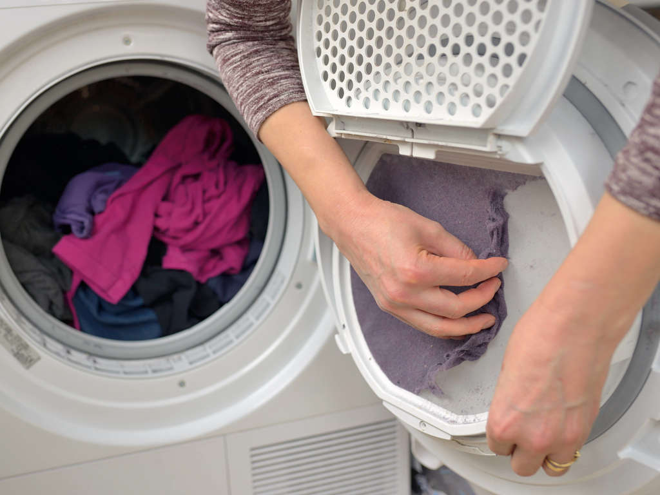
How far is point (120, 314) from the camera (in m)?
1.030
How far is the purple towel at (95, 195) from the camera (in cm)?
104.1
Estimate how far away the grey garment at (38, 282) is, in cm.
95.8
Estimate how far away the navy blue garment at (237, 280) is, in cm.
108.0
